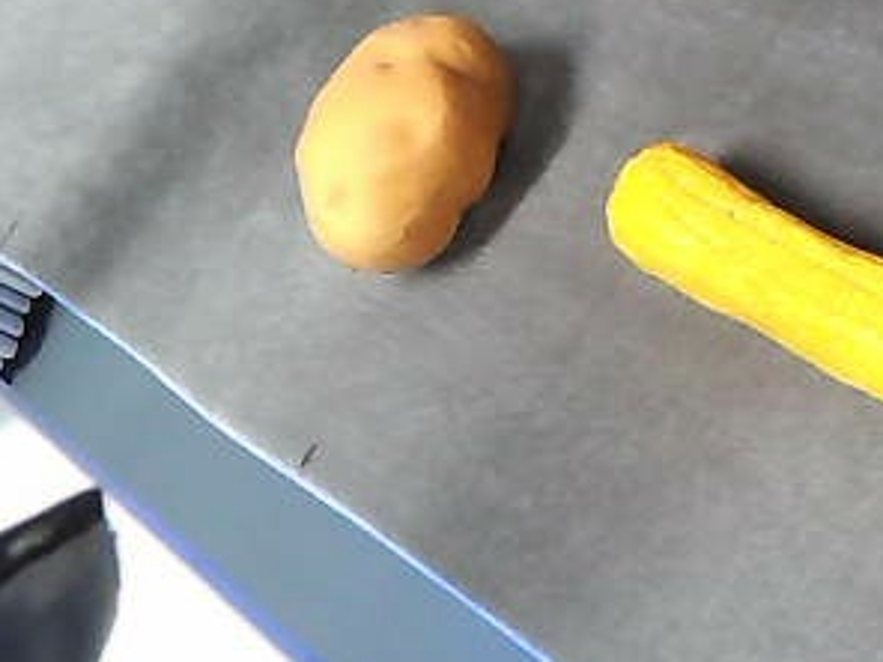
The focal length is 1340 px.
Is it accurate to tell a viewer of this photo that the yellow corn cob sits on the right side of the tan-brown potato?
A) yes B) no
Answer: A
Which direction, left or right, must x grow across the image so that the tan-brown potato gets a smaller x than the yellow corn cob?
A) right B) left
Answer: A
With y measured downward from the top of the image, whose center has the higher y number, the tan-brown potato or the yellow corn cob?
A) the yellow corn cob B) the tan-brown potato
Answer: A
Turn the image a quarter turn anticlockwise: which of the yellow corn cob or the tan-brown potato is then nearer the left-hand edge?
A) the tan-brown potato B) the yellow corn cob
Answer: A
